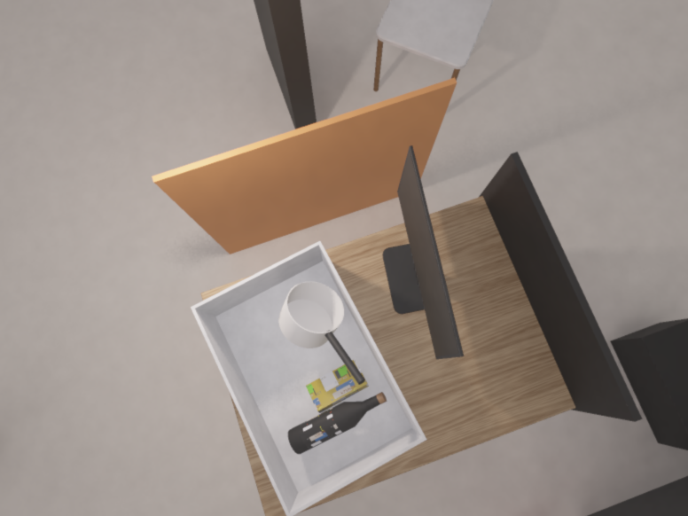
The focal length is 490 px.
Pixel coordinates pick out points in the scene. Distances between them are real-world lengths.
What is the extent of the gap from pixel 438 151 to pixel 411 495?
169.3 cm

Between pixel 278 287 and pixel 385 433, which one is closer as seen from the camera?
pixel 385 433

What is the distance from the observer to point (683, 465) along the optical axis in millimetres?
2243

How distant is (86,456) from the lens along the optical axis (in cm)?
228.1

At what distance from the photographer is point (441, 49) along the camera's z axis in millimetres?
2209

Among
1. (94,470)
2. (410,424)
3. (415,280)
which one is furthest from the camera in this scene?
(94,470)

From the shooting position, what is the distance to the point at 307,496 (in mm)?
1326

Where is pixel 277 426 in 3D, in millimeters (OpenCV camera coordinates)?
(-199, 508, 1485)

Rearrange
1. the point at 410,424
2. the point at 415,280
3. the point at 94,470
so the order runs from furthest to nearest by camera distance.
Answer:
the point at 94,470 > the point at 415,280 > the point at 410,424

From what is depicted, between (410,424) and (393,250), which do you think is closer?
(410,424)

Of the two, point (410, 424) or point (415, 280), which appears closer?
point (410, 424)

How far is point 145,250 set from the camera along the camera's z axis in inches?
98.22

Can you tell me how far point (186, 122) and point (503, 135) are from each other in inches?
66.89

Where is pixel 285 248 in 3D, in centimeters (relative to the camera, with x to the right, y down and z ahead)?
(-29.4, -4.7, 248.8)

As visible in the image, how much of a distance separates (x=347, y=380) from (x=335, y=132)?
0.797m

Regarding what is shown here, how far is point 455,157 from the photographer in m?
2.587

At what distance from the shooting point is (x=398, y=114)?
5.431ft

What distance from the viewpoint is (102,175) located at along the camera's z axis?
8.486ft

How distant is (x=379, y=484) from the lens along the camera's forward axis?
2240 mm

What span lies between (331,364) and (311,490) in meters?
0.356

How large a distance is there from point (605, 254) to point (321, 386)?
1.747 meters

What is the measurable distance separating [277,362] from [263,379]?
0.066 meters

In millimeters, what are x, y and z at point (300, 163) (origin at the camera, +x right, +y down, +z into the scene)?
(-157, -337, 1754)
